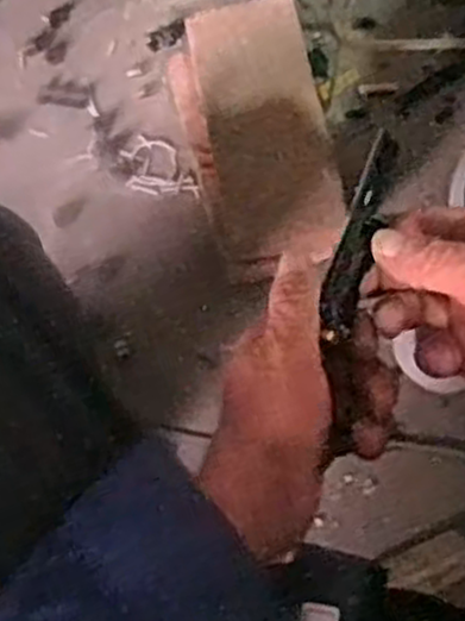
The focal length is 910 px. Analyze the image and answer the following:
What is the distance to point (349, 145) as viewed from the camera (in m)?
0.840

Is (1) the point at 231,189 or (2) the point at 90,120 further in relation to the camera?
(2) the point at 90,120

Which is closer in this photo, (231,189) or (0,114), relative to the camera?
(231,189)

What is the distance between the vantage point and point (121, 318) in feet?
2.700

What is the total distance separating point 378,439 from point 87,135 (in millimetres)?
537

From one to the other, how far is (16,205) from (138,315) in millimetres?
157

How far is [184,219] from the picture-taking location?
2.769ft

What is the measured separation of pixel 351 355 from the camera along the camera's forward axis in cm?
40.9

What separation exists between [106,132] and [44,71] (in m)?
0.094

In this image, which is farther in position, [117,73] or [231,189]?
[117,73]

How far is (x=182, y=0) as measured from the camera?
0.868 m

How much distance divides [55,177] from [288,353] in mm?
525

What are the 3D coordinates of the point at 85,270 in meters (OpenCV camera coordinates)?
(-0.133, -0.037, 0.825)

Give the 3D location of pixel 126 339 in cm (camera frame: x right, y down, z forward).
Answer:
(-9.5, 2.5, 82.3)

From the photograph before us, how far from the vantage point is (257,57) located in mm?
765

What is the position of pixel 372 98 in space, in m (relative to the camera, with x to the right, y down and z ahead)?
(0.132, -0.200, 0.849)

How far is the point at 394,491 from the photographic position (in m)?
0.790

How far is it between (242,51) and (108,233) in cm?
20.3

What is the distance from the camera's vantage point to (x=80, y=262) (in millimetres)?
826

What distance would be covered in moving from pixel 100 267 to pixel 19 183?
11.4cm

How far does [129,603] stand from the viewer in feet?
1.131
